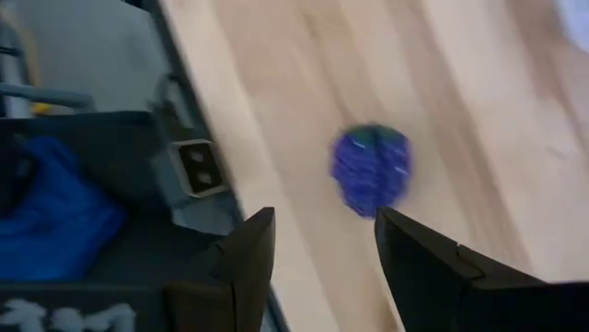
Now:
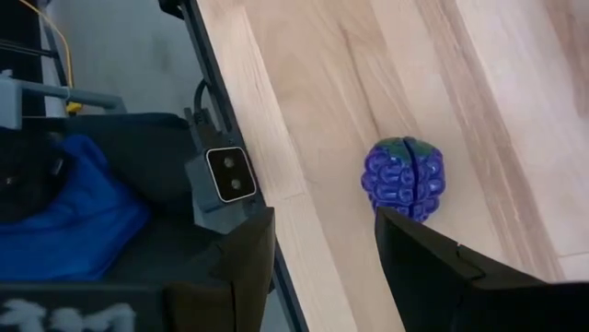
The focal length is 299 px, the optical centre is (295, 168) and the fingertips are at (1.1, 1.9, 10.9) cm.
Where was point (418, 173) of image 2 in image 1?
[386, 159]
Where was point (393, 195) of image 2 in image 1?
[363, 182]
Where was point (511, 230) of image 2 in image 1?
[476, 211]
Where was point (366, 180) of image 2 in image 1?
[336, 168]
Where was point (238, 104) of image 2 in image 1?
[207, 97]
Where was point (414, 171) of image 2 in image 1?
[382, 158]
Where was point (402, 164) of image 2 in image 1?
[371, 151]
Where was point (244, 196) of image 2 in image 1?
[213, 190]
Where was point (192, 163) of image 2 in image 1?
[159, 159]
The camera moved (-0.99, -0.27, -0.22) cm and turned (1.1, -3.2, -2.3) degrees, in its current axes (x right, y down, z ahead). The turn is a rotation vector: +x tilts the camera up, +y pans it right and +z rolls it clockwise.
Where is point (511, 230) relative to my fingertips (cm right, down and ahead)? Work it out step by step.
Same point in image 1: (476, 211)
Lens distortion: small
Without the rotation = (476, 211) rotated by (-1.1, 3.2, 2.3) degrees = (498, 226)
Disparity in x = 498 - 511 = -13 px
Pixels from centre = 498 - 295 = 203 px
Depth = (focal length · move right - pixels from centre · move ahead) / disparity = (299 · (-0.99) - 203 · (-0.22)) / (-13) = (-296.01 - (-44.66)) / (-13) = -251.35 / (-13) = 19.3 cm
Right of the camera ≈ 14.1 cm
Down from the camera ≈ 4.0 cm
Offset = (right, down, depth) - fingertips = (14.1, 4.0, 19.3) - (1.1, 1.9, 10.9) = (13.0, 2.1, 8.4) cm
Between the fingers? no
